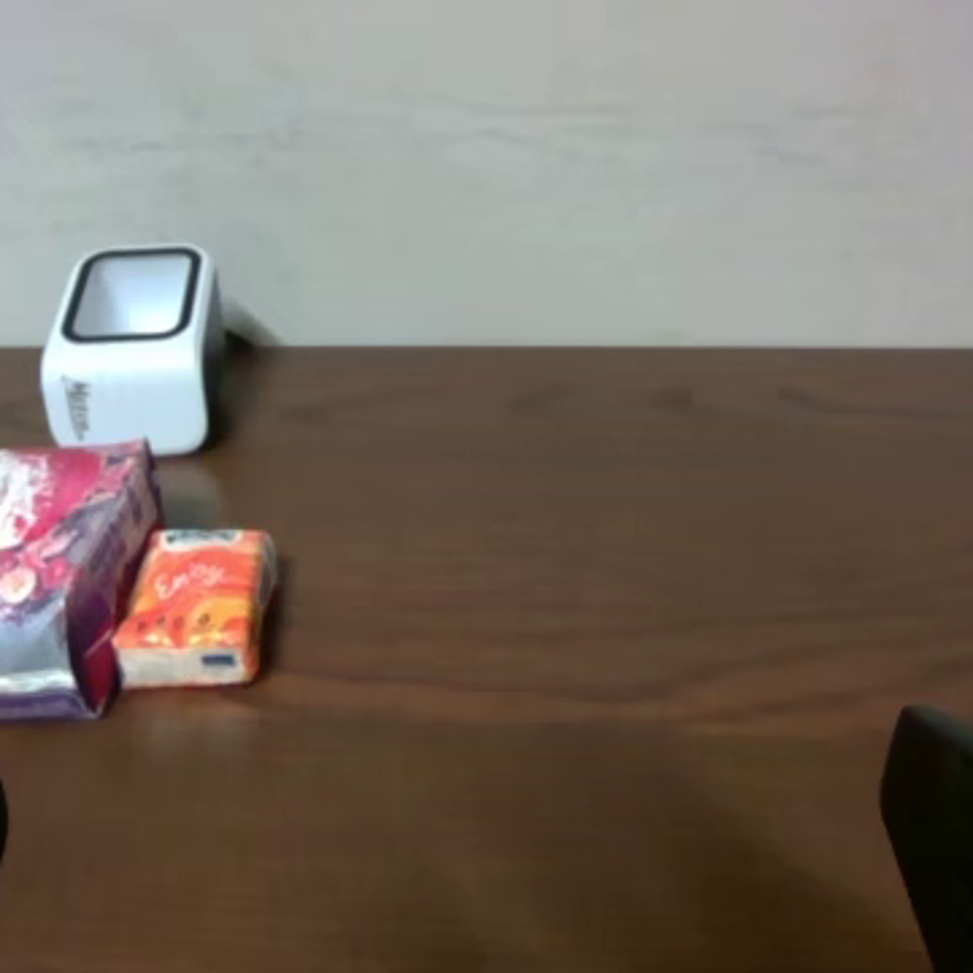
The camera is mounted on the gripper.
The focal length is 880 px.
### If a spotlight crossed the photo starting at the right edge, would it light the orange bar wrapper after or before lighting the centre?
after

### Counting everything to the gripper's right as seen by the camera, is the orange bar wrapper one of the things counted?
no

